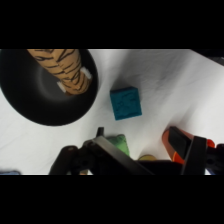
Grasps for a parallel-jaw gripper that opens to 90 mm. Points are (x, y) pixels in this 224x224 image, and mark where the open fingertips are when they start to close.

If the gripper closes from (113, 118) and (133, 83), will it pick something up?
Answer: Yes

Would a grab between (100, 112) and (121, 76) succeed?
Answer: No

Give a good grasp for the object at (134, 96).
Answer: [[107, 106], [141, 98]]

